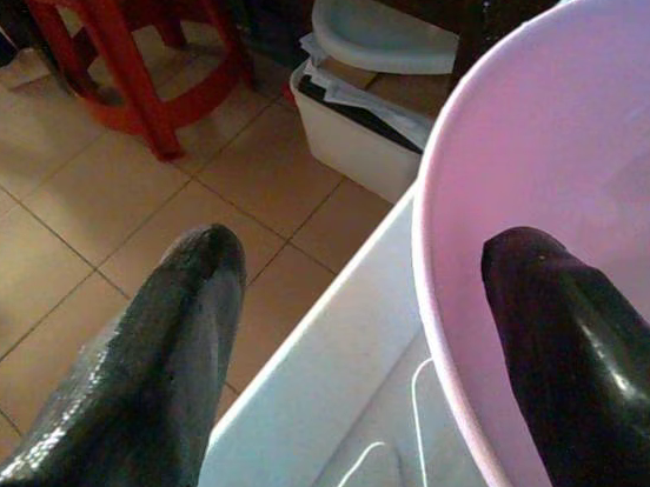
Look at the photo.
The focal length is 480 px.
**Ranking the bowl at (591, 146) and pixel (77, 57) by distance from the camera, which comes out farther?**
pixel (77, 57)

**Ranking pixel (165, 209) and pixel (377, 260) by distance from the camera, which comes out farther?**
pixel (165, 209)

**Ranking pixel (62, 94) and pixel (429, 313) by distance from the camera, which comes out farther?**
pixel (62, 94)

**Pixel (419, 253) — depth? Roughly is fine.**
That's 8 cm.

